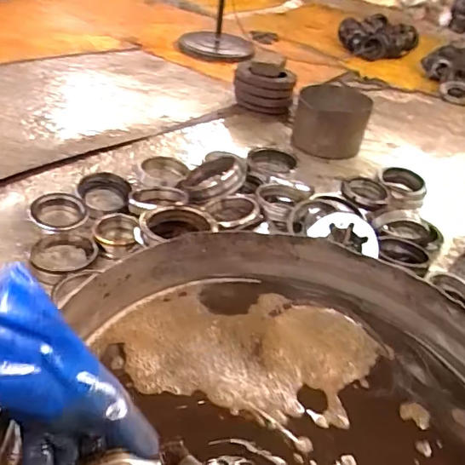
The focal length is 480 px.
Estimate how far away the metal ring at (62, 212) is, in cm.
116.3
